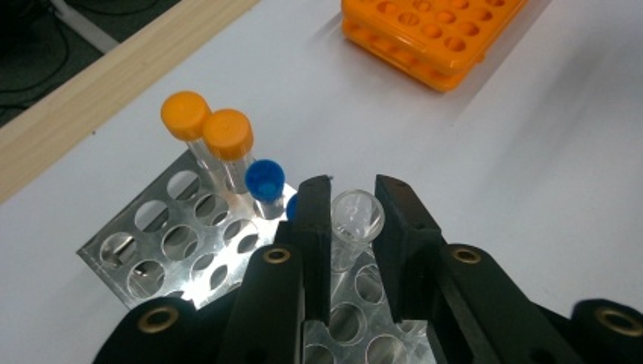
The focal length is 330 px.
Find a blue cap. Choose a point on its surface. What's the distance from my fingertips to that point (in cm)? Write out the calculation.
Where the fingertips would meet: at (351, 200), depth ≈ 11.2 cm
Blue cap: at (264, 173), depth ≈ 13.5 cm
Ahead = object depth - fingertip depth = 13.5 - 11.2 = 2.3 cm
Right of the fingertips ≈ -3.3 cm
Down from the fingertips ≈ -1.0 cm
Distance = √(ahead² + right² + down²) = √(2.3² + (-3.3)² + (-1.0)²) = 4.1 cm
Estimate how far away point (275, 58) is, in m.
0.322
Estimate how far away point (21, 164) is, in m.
0.302
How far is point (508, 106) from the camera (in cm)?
29.5
